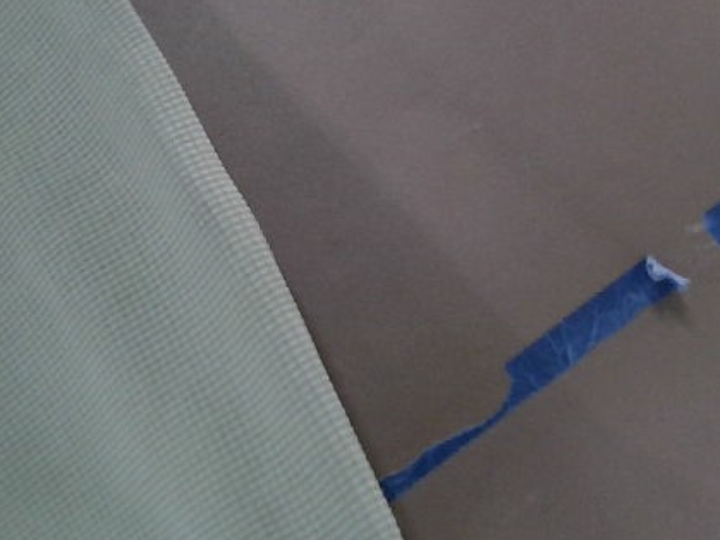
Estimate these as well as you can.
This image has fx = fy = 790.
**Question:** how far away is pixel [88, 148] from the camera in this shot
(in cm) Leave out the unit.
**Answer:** 20.0

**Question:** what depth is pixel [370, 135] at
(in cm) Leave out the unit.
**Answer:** 20.2

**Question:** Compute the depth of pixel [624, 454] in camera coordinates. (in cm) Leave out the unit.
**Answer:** 19.4

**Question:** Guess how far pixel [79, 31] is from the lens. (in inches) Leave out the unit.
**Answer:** 7.9

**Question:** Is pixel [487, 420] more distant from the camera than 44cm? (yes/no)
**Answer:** no

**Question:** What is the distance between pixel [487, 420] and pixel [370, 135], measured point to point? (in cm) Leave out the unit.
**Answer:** 7.7

